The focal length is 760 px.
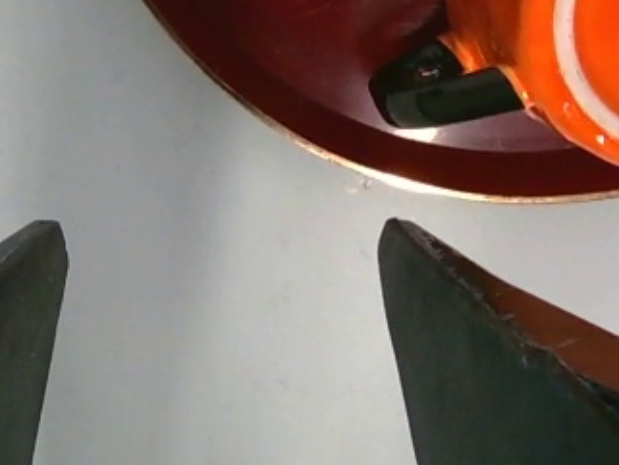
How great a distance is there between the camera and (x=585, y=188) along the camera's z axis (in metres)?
0.258

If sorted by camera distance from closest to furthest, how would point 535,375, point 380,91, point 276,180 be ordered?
point 535,375
point 380,91
point 276,180

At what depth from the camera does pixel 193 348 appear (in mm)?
312

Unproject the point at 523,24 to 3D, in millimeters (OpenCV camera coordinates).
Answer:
(50, -49, 180)

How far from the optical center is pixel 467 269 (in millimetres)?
117

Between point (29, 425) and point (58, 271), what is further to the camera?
point (58, 271)

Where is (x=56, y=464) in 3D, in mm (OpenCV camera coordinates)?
(-113, 103, 336)

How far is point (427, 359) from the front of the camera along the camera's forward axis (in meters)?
0.126

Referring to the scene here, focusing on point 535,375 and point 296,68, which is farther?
point 296,68

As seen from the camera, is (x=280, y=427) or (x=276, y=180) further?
(x=280, y=427)

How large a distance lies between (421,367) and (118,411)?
227 mm

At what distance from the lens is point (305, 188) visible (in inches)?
11.26

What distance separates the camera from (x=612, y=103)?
18.4 cm

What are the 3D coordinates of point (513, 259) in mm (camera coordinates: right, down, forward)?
(76, 9, 296)

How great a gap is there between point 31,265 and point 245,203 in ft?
0.546

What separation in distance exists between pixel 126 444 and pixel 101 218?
10.5 cm

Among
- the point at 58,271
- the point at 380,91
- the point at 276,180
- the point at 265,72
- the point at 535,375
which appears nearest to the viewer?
the point at 535,375

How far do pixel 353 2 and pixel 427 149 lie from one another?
5.7cm

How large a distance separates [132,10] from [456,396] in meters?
0.200

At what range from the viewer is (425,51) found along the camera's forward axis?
0.243m

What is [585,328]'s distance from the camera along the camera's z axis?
0.316ft

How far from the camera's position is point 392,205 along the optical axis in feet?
0.946

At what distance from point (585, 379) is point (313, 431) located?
260 mm
